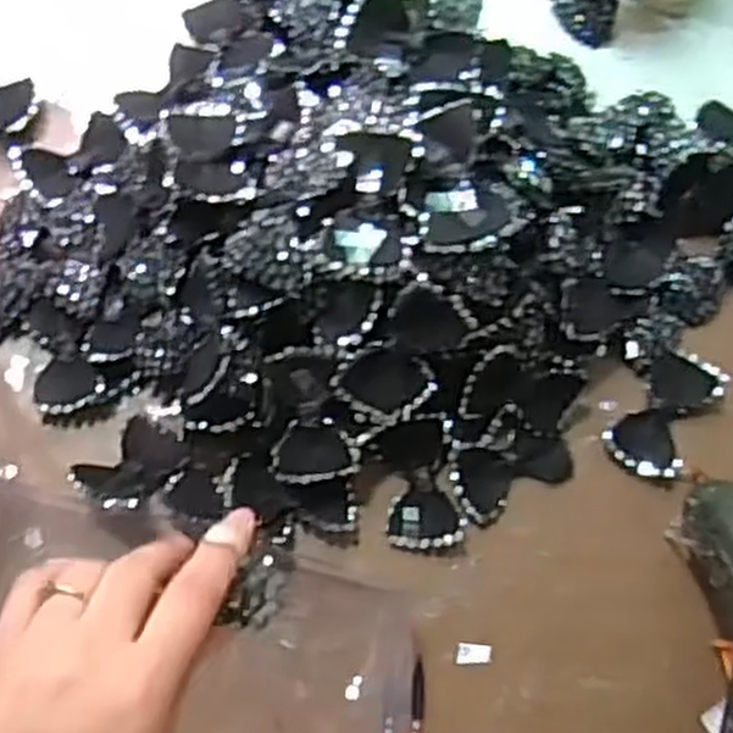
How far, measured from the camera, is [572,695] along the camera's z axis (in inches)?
26.36

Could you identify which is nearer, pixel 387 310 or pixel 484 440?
pixel 387 310

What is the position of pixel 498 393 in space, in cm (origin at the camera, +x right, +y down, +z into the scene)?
(8.8, 2.1, 68.2)

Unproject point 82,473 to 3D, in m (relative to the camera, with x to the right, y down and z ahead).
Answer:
(-0.188, 0.071, 0.614)

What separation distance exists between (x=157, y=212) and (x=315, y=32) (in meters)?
0.200

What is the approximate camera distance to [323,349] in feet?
2.034

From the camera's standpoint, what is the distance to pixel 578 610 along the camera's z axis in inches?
27.02

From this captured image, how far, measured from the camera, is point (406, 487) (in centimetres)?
68.0

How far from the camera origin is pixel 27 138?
28.23 inches

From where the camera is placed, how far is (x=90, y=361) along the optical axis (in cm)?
65.5

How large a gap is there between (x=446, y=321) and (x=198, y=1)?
34.3 cm

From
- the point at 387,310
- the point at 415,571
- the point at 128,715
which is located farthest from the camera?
the point at 415,571

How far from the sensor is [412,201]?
60.6 cm

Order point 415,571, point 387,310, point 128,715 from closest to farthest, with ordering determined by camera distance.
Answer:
point 128,715, point 387,310, point 415,571

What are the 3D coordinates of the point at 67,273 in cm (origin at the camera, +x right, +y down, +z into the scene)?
(-21.2, -6.5, 66.8)

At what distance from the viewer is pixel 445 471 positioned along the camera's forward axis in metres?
0.678

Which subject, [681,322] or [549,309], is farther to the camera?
[681,322]

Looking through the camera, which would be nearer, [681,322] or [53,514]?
[53,514]

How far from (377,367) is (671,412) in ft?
0.760

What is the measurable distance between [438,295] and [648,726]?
0.330 metres

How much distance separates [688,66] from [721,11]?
0.052 meters

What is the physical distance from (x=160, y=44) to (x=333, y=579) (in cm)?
43.1

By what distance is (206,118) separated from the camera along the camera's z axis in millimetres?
654
